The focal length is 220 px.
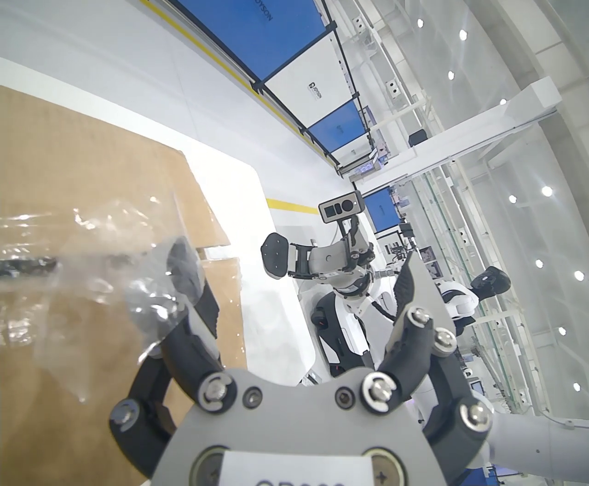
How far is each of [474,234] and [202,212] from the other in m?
6.80

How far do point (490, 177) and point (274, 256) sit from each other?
6.91 metres

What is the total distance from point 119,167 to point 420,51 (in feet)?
22.48

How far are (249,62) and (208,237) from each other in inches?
115.21

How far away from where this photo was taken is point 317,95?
3.11 m

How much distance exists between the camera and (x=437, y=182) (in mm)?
5843

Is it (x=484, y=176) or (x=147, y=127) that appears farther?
(x=484, y=176)

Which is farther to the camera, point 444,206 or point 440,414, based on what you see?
point 444,206

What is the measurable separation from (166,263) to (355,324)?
1.92m

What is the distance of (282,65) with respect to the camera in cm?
248.6

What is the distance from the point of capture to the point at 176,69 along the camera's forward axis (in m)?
1.49

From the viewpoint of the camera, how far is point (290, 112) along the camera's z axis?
325.3cm

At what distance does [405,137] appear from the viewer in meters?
5.30

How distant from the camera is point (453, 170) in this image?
5603 millimetres

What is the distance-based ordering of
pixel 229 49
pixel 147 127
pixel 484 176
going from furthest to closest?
1. pixel 484 176
2. pixel 229 49
3. pixel 147 127

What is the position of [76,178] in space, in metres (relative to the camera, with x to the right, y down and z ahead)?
(-0.140, -0.040, 0.129)

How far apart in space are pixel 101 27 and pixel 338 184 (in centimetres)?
444.6

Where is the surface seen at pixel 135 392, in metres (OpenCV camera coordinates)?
(-0.056, 0.051, 0.070)

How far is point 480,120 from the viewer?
4.02m

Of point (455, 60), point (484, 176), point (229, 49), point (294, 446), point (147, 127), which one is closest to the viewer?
point (294, 446)

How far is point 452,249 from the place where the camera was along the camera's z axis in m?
5.62

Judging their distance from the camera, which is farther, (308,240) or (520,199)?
(520,199)

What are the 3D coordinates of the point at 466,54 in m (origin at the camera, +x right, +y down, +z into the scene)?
(3.299, -3.758, 3.964)
